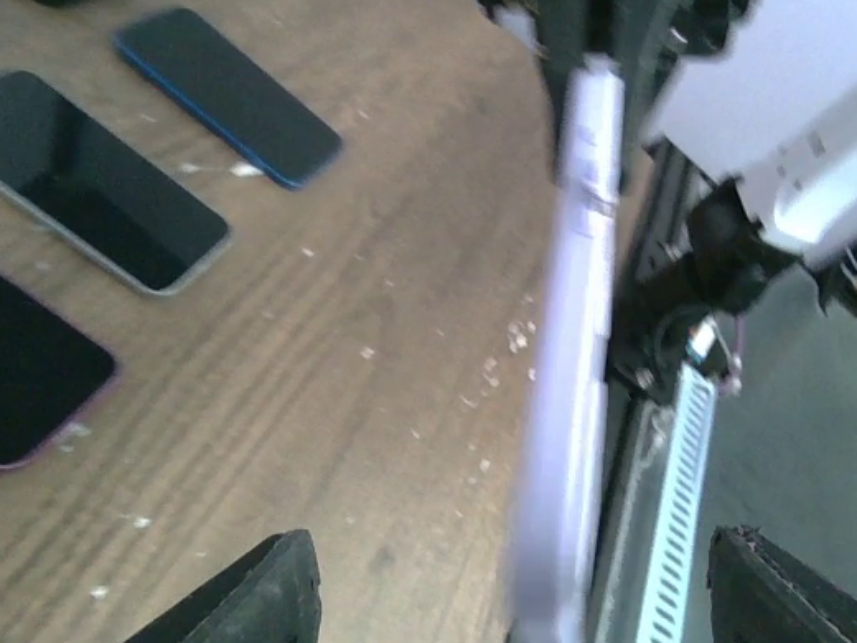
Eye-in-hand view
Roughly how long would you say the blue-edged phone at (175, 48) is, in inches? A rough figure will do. 6 inches
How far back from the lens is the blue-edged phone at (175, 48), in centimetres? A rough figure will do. 43 centimetres
